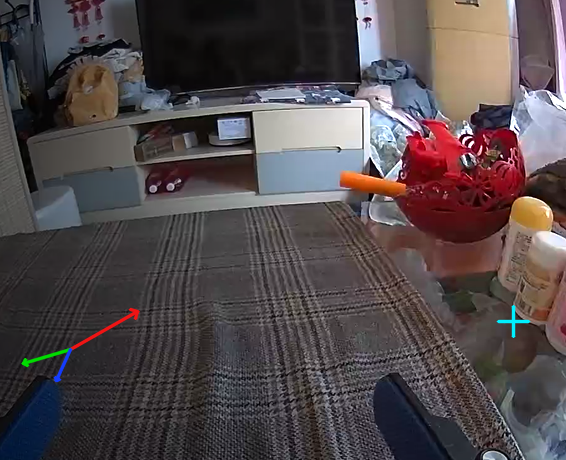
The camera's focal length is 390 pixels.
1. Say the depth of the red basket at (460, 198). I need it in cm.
About 43.7 cm
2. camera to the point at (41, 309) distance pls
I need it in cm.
About 36.6 cm
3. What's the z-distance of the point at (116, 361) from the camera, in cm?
About 29.7 cm
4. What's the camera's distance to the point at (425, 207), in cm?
About 47.2 cm
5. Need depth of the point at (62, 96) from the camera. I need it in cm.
About 152.8 cm
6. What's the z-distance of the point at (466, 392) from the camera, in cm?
About 25.5 cm
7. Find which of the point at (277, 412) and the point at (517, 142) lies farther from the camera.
The point at (517, 142)
